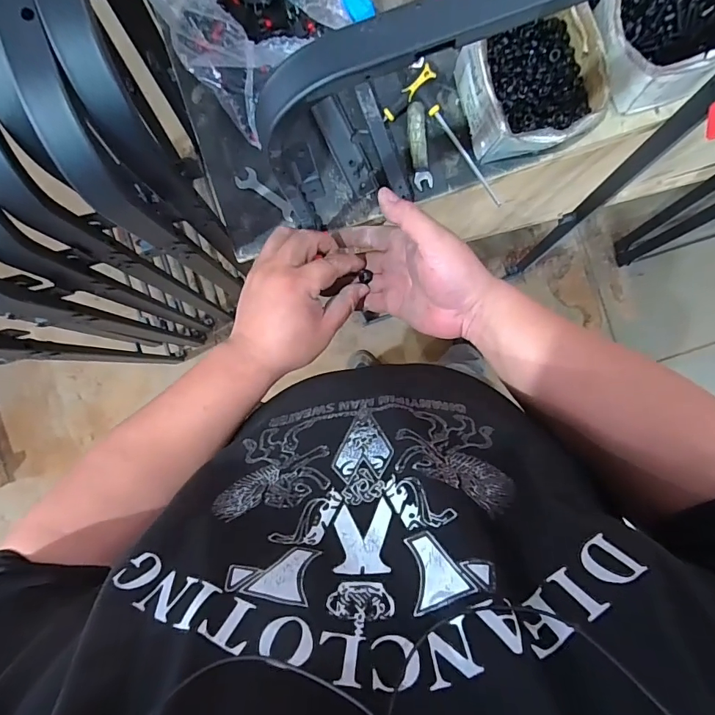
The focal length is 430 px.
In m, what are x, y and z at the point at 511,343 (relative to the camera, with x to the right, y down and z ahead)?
(0.127, -0.012, 0.358)

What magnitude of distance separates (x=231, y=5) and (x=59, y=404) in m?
1.36

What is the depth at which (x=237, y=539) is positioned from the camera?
22.6cm

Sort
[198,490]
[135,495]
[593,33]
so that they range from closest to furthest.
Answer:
1. [198,490]
2. [135,495]
3. [593,33]

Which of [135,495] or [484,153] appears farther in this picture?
[484,153]

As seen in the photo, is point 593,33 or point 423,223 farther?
point 593,33

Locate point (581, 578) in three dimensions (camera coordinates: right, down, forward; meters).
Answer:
(0.091, 0.090, 0.176)

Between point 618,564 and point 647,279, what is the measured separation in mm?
1524

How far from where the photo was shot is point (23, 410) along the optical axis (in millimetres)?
1425

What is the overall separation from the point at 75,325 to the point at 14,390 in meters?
1.16

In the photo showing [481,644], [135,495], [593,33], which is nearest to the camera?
[481,644]

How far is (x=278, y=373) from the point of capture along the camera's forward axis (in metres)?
0.38

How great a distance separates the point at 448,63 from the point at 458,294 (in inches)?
16.04

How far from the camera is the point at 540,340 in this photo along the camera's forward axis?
0.34 m

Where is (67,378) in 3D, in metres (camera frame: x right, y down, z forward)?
(-0.954, 0.069, 1.425)

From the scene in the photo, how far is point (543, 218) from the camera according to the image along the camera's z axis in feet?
4.19

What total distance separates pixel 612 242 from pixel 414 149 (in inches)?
45.05

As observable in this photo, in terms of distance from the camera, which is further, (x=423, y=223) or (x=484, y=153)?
(x=484, y=153)

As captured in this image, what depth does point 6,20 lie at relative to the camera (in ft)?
0.93

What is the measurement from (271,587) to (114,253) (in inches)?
17.52

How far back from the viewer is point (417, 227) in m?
0.35

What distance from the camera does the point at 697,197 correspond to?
3.447 feet

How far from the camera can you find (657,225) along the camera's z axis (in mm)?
1216
